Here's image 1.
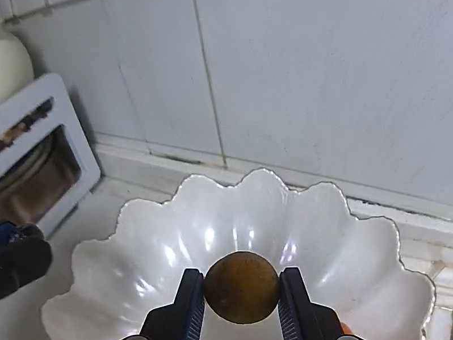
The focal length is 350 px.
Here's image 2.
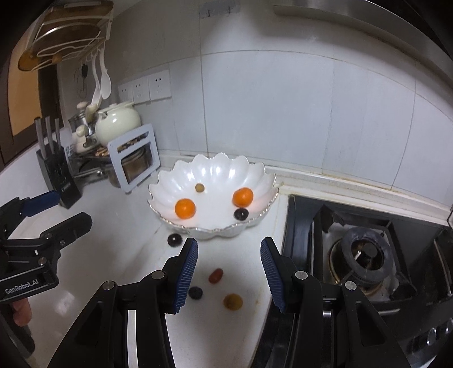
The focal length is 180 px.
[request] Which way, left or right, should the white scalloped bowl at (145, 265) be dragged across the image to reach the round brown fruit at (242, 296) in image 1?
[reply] right
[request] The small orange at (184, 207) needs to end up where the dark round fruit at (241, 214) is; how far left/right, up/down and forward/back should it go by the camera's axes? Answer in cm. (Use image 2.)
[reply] right 12 / down 1 / back 1
